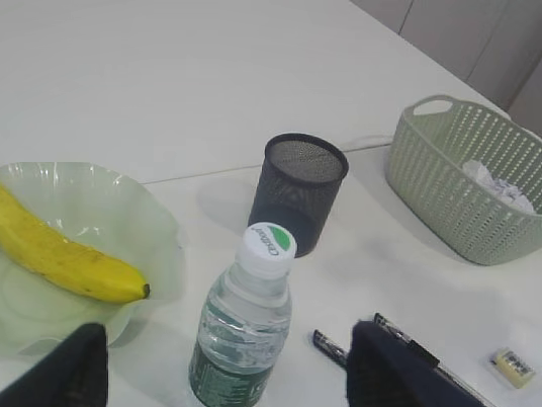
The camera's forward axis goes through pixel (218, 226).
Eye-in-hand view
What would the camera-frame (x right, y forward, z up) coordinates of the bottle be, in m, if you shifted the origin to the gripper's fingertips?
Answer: (0.013, 0.181, -0.027)
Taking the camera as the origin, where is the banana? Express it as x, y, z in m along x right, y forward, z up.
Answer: (-0.122, 0.422, -0.034)
